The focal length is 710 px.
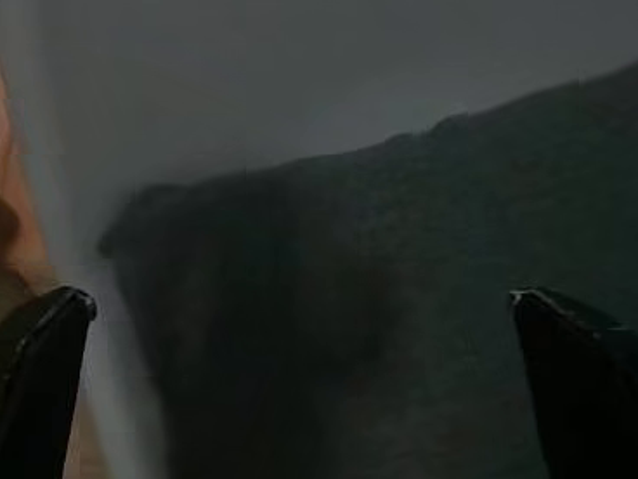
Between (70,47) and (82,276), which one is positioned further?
(82,276)

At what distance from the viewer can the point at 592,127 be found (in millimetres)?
354

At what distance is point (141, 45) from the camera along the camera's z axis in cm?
29.0

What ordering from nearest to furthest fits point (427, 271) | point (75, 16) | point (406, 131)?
point (75, 16) < point (427, 271) < point (406, 131)

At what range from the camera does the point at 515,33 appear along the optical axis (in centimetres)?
37.4

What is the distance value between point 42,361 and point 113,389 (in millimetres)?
255

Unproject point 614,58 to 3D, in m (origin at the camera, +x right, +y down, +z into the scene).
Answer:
(0.163, -0.101, 0.404)

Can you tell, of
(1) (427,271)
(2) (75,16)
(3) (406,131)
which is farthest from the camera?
(3) (406,131)

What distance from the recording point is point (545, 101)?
37.3 cm

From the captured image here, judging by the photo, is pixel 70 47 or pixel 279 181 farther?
pixel 279 181

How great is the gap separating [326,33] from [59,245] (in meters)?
0.160

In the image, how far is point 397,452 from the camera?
0.292 m

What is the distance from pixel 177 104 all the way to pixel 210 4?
4.8 centimetres

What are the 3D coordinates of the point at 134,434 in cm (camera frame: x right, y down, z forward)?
(-8.5, 9.0, 32.0)

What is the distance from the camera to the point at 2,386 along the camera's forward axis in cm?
7.6

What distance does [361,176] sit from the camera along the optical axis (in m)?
0.346

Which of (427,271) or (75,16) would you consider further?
(427,271)

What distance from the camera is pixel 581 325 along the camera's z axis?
0.096 m

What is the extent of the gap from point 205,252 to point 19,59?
0.121 meters

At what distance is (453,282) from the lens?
1.030 ft

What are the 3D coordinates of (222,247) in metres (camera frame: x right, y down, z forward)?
(-0.046, 0.003, 0.332)

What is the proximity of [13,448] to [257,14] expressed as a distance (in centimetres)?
26.5

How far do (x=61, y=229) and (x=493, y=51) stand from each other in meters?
0.236
